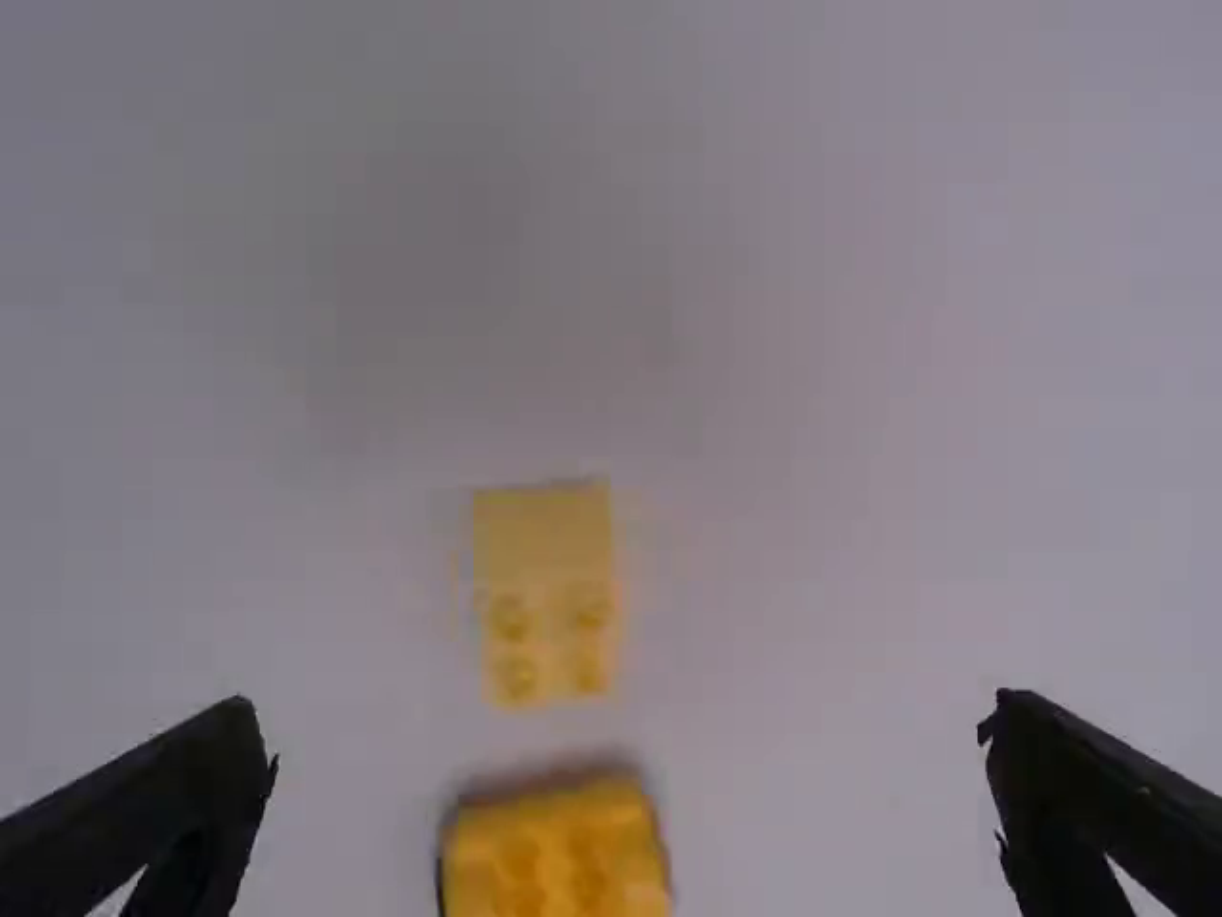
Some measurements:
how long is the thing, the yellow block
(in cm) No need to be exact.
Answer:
5 cm.
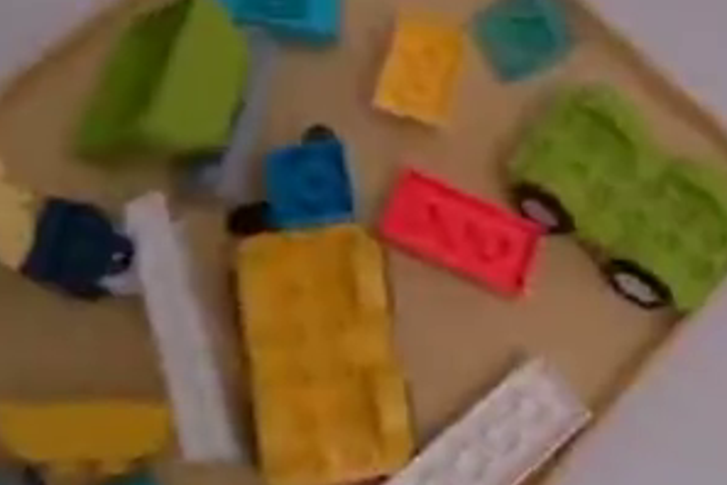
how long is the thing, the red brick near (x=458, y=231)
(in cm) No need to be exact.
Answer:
7 cm.
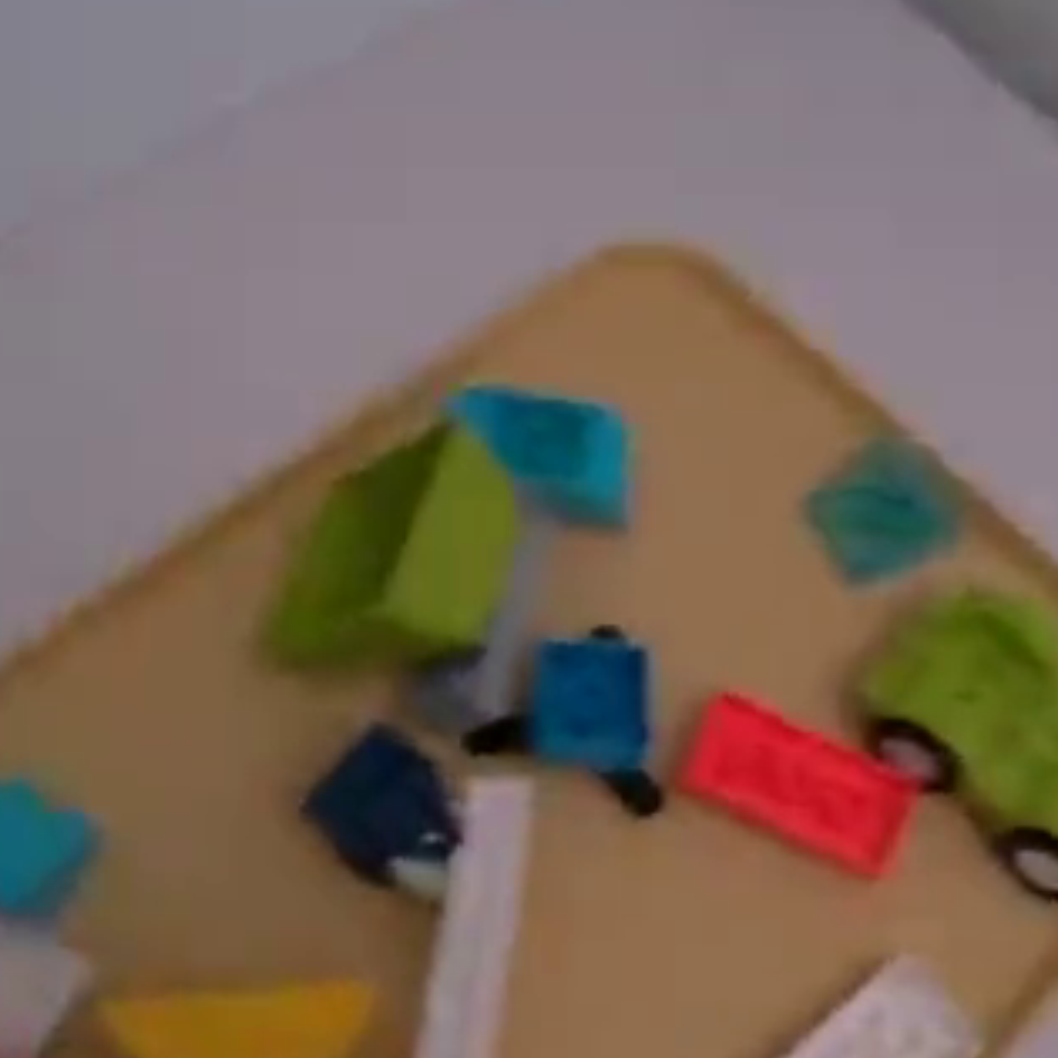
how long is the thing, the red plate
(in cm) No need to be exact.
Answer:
7 cm.
